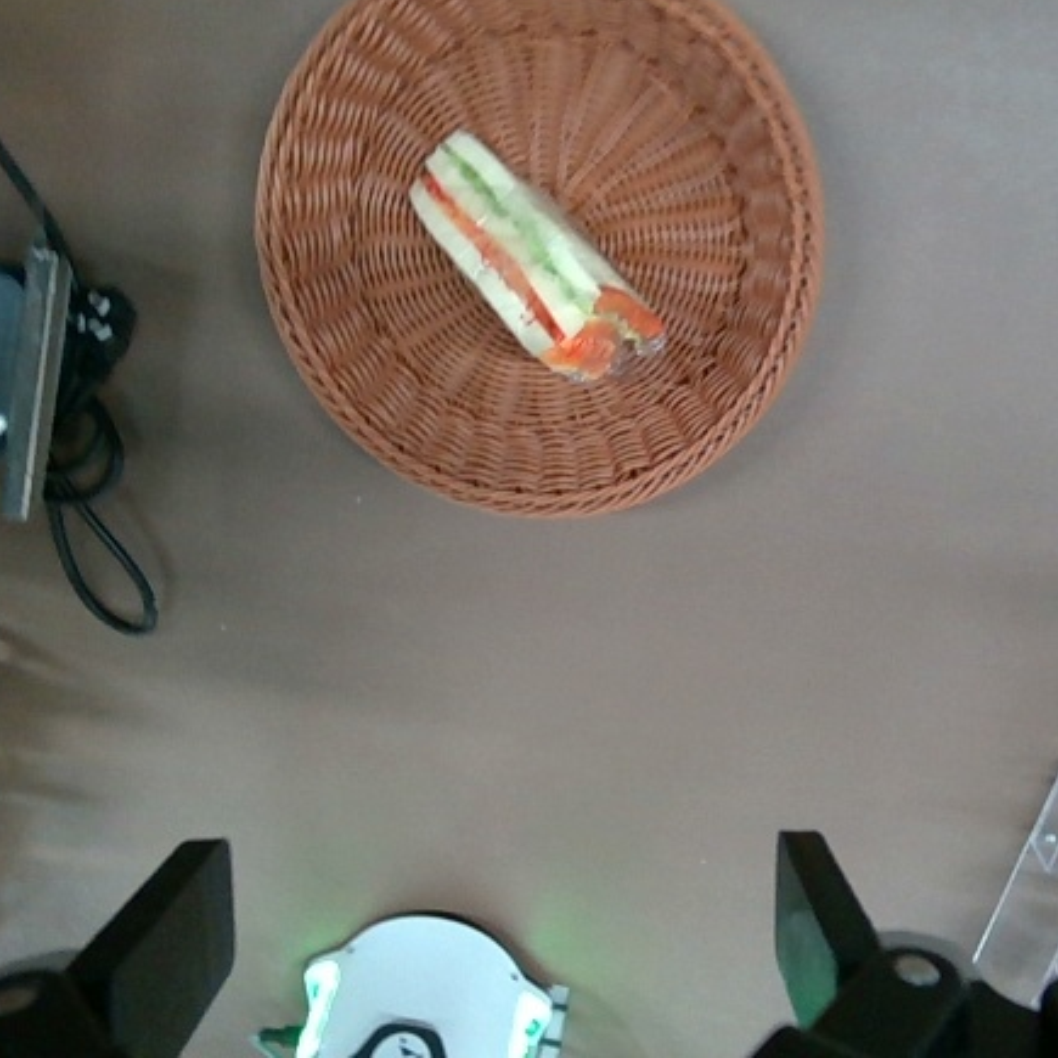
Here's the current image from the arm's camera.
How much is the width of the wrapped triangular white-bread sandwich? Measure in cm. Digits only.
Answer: 5
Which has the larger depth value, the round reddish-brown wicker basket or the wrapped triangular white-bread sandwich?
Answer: round reddish-brown wicker basket
